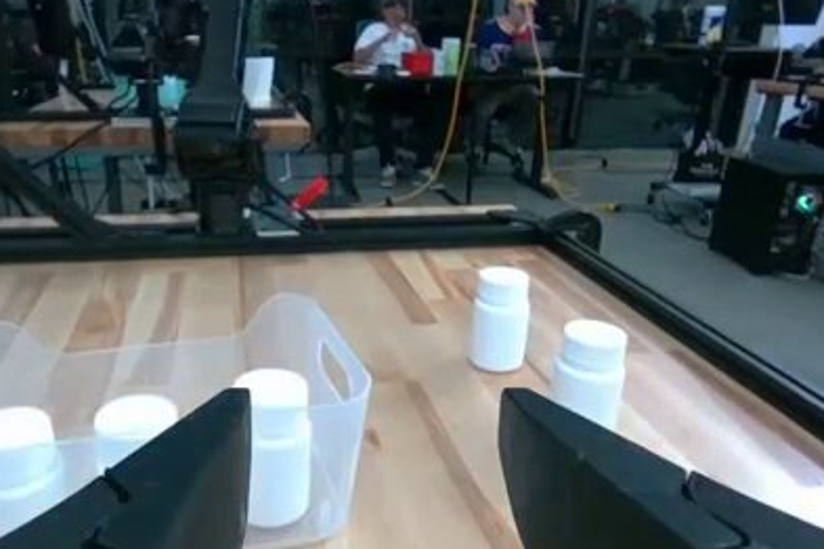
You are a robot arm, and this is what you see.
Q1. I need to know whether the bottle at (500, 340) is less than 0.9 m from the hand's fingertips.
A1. Yes.

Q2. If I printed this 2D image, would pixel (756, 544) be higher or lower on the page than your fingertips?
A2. Lower.

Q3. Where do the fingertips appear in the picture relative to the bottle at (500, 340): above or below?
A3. Below.

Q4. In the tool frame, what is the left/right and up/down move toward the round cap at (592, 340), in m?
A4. right: 0.145; down: 0.098

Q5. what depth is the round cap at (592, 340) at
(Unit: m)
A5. 0.395

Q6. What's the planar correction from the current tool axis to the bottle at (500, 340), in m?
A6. right: 0.118; down: 0.139

